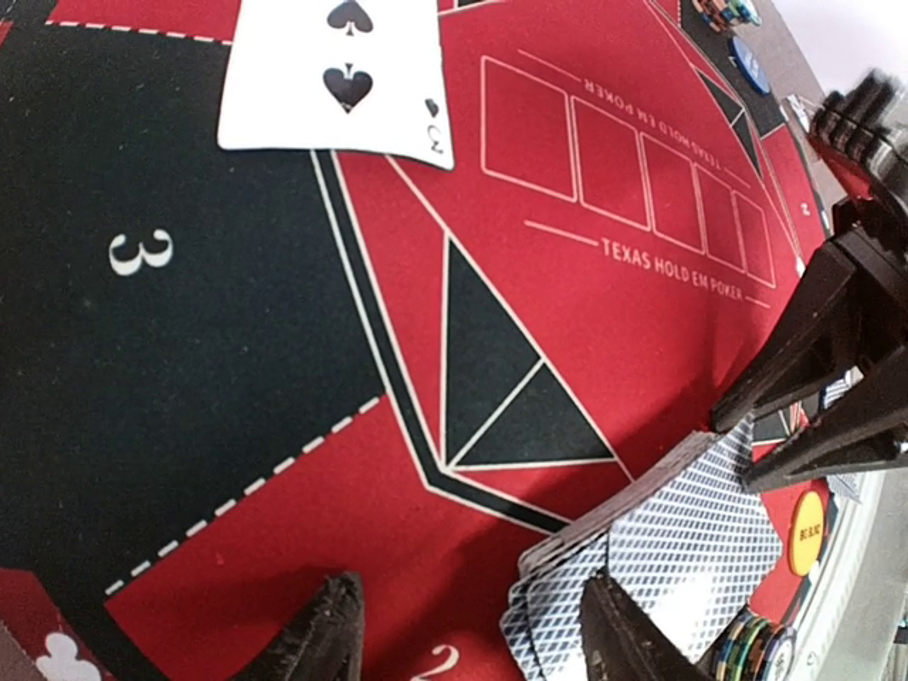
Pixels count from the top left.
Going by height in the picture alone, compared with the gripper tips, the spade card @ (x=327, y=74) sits higher.
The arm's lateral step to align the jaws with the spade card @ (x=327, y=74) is 3.6 cm left.
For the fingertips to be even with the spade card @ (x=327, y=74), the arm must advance 5.6 cm.
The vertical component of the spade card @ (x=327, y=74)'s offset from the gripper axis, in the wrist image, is 10.7 cm up.
